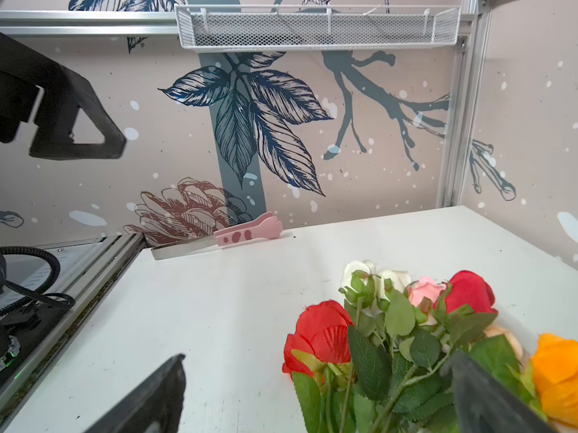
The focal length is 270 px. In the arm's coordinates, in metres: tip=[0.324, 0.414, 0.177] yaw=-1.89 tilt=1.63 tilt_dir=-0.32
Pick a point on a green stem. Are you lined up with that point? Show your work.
Green stem: pixel (399, 389)
Spot straight below the gripper: below the image
Error right in the image ~ 0.068 m
Error up in the image ~ 0.087 m
Image right, in the arm's axes = (cos(yaw), sin(yaw)) = (cos(-1.89), sin(-1.89)) = (-0.314, -0.949)
Image up, in the arm's axes = (-sin(yaw), cos(yaw)) = (0.949, -0.314)
Move = error right * image right + error up * image up = 0.068 * (-0.314, -0.949) + 0.087 * (0.949, -0.314) = (0.061, -0.092) m
New position = tip + move = (0.324, 0.414) + (0.061, -0.092) = (0.385, 0.322) m
Distance to move = sqrt(0.061**2 + (-0.092)**2) = 0.110 m
Lined up (within 0.02 m)? 0.110 >= 0.02, so no
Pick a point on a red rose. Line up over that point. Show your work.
Red rose: pixel (470, 291)
Spot straight below the gripper: below the image
Error right in the image ~ 0.150 m
Error up in the image ~ 0.146 m
Image right, in the arm's axes = (cos(yaw), sin(yaw)) = (cos(-1.89), sin(-1.89)) = (-0.314, -0.949)
Image up, in the arm's axes = (-sin(yaw), cos(yaw)) = (0.949, -0.314)
Move = error right * image right + error up * image up = 0.150 * (-0.314, -0.949) + 0.146 * (0.949, -0.314) = (0.091, -0.188) m
New position = tip + move = (0.324, 0.414) + (0.091, -0.188) = (0.415, 0.226) m
Distance to move = sqrt(0.091**2 + (-0.188)**2) = 0.209 m
Lined up before the move (within 0.02 m)? 0.209 >= 0.02, so no
